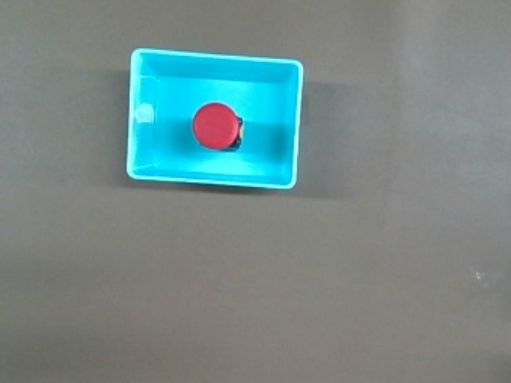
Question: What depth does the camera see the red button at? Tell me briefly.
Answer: That's 0.483 m.

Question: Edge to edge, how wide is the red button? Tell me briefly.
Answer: About 0.039 m.

